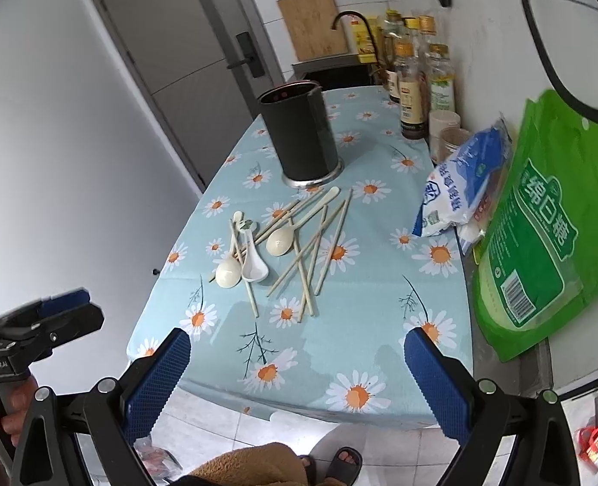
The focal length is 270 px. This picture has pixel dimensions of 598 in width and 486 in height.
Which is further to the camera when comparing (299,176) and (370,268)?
(299,176)

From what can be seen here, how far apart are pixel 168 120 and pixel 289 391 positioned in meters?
1.838

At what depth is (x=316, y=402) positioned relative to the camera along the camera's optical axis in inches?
9.12

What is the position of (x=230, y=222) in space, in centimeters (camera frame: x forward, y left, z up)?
(45.2, 11.8, 3.7)

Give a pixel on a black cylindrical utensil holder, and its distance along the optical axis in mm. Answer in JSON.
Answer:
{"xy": [300, 134], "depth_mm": 389}

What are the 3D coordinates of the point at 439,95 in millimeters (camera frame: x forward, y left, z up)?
(353, -238, 255)

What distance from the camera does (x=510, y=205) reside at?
7.09 inches

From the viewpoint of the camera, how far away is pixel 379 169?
0.442 m

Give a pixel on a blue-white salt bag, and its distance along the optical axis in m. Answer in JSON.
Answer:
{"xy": [462, 184], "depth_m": 0.284}

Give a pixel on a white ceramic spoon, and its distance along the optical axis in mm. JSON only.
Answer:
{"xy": [255, 267], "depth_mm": 371}

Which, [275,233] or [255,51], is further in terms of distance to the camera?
[255,51]

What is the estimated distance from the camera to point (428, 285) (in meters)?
0.280

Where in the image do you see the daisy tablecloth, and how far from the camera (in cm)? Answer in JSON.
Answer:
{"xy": [341, 330], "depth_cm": 27.7}

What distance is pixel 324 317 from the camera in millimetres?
294

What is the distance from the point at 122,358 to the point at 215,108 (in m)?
1.677

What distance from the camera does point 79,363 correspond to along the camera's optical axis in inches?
38.08

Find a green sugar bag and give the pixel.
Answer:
(556, 231)

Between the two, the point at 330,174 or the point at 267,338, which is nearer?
the point at 267,338

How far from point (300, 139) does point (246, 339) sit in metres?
0.304

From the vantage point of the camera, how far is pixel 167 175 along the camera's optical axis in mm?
1723

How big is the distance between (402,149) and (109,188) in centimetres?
156.2

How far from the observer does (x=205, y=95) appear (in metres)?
1.363
